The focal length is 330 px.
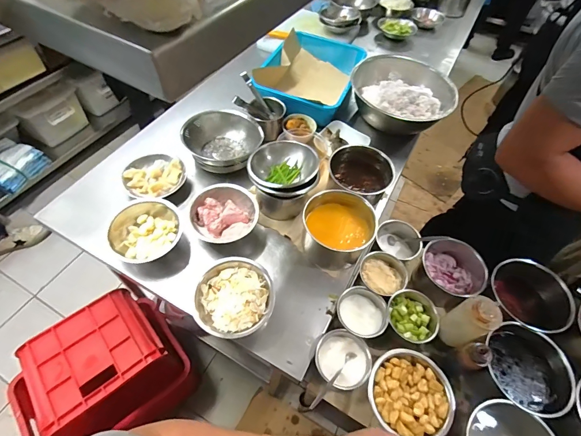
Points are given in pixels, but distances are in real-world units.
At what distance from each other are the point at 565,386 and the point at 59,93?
2174 mm

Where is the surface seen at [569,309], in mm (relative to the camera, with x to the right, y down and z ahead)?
(601, 197, 708)

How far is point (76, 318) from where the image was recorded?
39.11 inches

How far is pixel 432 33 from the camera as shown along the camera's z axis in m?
1.459

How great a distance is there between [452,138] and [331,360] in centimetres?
164.2

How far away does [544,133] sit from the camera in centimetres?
61.8

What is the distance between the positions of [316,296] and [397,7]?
51.78 inches

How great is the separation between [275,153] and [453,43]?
1.137m

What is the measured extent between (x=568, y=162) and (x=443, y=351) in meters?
0.465

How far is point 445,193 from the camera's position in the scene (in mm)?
1882

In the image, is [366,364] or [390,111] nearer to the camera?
[366,364]

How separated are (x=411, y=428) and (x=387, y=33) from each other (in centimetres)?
136.2

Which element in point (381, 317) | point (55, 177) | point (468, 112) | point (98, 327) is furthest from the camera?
point (468, 112)

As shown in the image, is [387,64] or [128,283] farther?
[128,283]

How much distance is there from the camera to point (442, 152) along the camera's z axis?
6.340 ft

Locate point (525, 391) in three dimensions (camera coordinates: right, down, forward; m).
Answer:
(0.473, 0.348, 0.660)

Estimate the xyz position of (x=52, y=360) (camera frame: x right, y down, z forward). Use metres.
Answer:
(-0.671, 0.401, 0.928)

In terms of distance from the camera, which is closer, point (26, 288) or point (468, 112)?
point (26, 288)

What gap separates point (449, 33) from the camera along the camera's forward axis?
56.77 inches

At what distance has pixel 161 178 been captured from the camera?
0.887 metres

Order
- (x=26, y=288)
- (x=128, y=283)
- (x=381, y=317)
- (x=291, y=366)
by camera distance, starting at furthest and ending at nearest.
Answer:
(x=26, y=288) > (x=128, y=283) > (x=381, y=317) > (x=291, y=366)

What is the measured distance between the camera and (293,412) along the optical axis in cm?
126.2

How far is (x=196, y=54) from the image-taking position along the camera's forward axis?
232 mm
